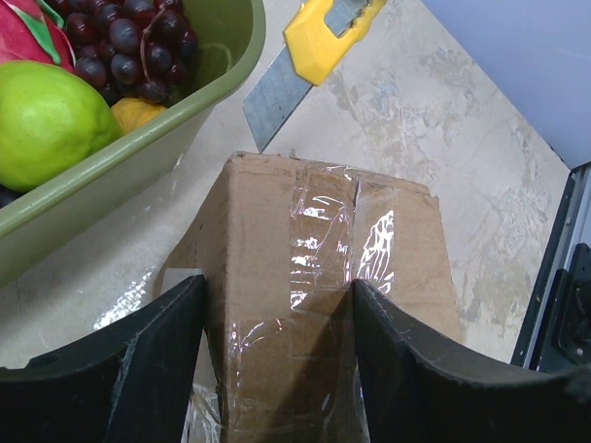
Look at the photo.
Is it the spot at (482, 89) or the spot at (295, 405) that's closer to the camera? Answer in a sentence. Of the spot at (482, 89) and the spot at (295, 405), nearest the camera position is the spot at (295, 405).
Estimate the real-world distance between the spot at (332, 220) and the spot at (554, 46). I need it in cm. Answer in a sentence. The estimated distance from the spot at (554, 46) to the spot at (332, 220) is 67.2 cm.
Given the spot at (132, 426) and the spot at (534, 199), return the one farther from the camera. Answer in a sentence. Between the spot at (132, 426) and the spot at (534, 199), the object deeper in the scene is the spot at (534, 199).
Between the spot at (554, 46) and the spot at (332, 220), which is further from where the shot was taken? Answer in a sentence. Of the pair the spot at (332, 220) and the spot at (554, 46), the one farther out is the spot at (554, 46).
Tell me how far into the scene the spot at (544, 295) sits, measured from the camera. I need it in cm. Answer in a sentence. Seen from the camera, the spot at (544, 295) lies at a depth of 53.7 cm.
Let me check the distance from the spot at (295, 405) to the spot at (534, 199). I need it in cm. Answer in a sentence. The spot at (295, 405) and the spot at (534, 199) are 61.9 cm apart.
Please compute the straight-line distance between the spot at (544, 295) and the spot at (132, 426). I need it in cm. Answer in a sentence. The Euclidean distance from the spot at (544, 295) to the spot at (132, 426) measures 60.8 cm.
